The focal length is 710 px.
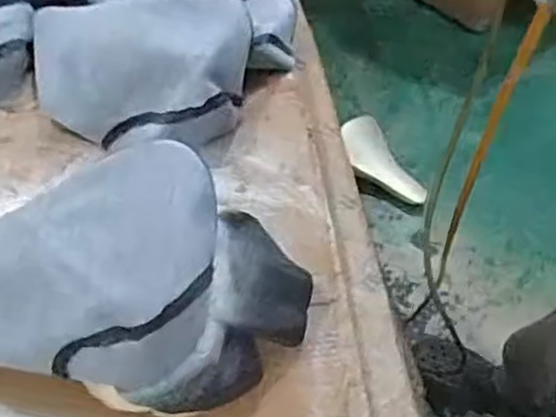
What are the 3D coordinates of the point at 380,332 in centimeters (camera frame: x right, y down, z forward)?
(10.0, 12.0, 67.7)

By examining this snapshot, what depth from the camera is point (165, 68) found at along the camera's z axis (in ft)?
2.34

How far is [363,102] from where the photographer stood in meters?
1.82

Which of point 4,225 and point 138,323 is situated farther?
point 4,225

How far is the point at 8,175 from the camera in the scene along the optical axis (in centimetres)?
74.8

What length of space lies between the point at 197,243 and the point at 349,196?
0.27 metres

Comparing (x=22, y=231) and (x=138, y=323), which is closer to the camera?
(x=138, y=323)

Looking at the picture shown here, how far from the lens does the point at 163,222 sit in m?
0.52

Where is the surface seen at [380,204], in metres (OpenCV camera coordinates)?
(0.234, -0.008, 1.594)

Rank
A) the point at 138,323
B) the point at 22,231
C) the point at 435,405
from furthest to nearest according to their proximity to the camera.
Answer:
the point at 435,405, the point at 22,231, the point at 138,323

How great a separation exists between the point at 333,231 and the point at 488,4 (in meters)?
1.47

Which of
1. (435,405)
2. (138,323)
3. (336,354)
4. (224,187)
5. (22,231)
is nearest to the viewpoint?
(138,323)

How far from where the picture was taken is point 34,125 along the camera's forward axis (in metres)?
0.78

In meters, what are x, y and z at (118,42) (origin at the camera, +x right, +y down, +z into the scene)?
(-0.160, -0.167, 0.761)

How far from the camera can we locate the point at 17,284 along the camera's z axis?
1.781ft

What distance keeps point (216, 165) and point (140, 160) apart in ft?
0.56

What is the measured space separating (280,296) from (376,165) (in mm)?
1027

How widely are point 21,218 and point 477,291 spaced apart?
1.11m

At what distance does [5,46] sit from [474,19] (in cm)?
151.9

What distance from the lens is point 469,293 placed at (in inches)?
58.12

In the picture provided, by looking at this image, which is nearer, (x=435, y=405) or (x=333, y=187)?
(x=333, y=187)

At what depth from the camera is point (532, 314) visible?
1423 millimetres

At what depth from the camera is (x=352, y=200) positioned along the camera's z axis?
0.75m
